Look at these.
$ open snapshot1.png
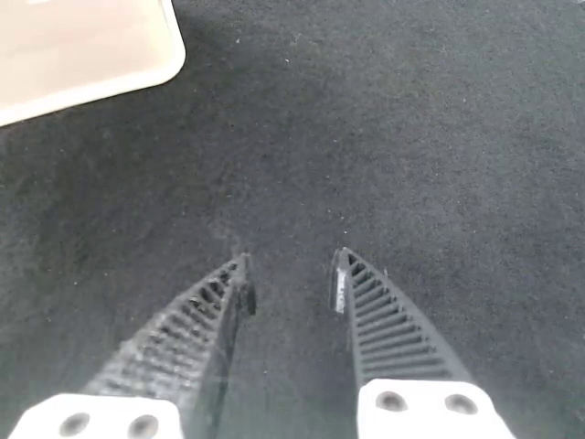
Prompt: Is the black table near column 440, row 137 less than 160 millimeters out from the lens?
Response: No.

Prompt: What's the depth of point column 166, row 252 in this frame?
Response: 182 millimeters.

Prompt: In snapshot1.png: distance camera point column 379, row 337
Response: 99 millimeters.

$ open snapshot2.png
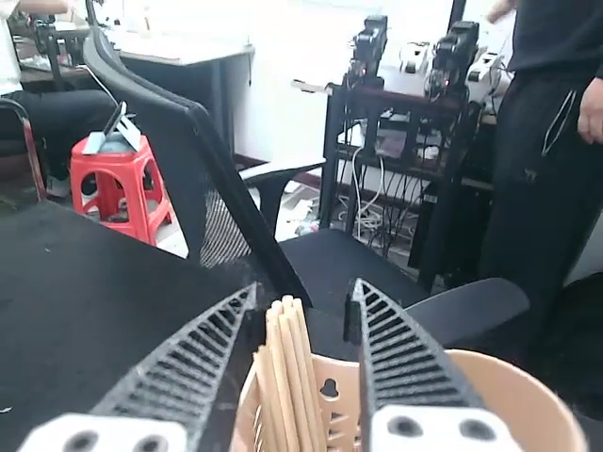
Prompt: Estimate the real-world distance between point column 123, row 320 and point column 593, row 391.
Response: 1048 millimeters.

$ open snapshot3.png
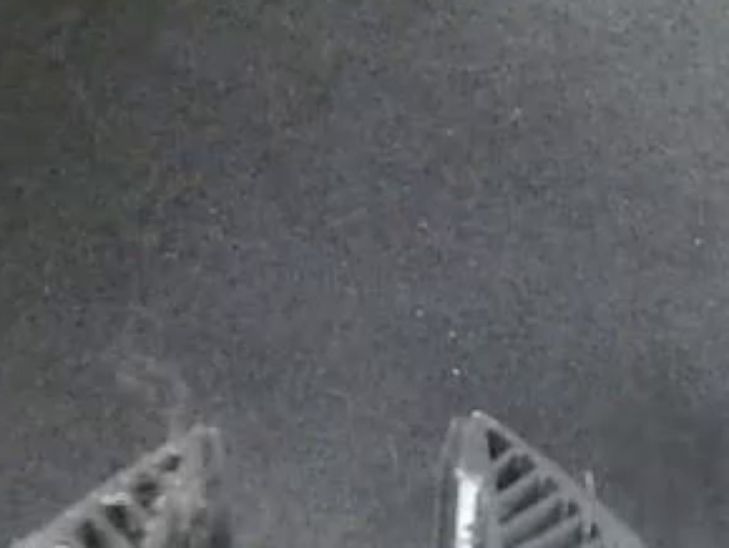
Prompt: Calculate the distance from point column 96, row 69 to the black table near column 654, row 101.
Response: 106 millimeters.

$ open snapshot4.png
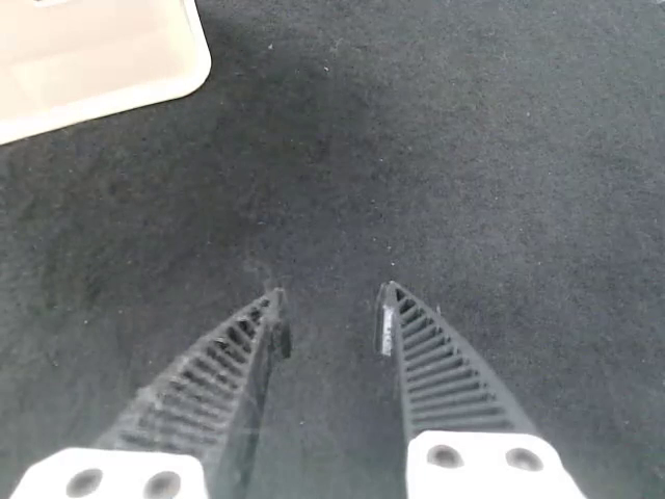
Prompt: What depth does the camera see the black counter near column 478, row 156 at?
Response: 199 millimeters.

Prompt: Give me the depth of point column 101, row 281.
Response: 183 millimeters.

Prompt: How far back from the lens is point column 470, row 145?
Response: 201 millimeters.

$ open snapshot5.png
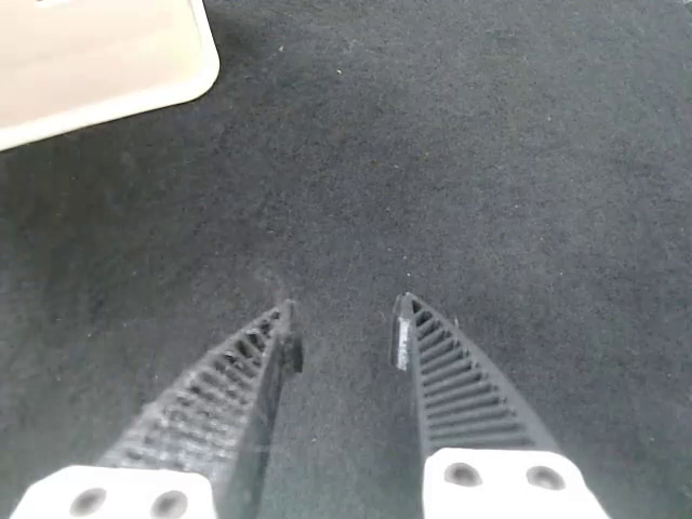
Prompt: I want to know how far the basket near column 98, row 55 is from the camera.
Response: 184 millimeters.

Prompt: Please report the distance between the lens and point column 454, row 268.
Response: 184 millimeters.

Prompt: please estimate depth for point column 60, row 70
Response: 184 millimeters.

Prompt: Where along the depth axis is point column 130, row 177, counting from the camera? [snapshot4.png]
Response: 199 millimeters.

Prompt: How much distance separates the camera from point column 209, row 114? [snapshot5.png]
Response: 211 millimeters.

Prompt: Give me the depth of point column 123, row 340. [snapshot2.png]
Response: 415 millimeters.

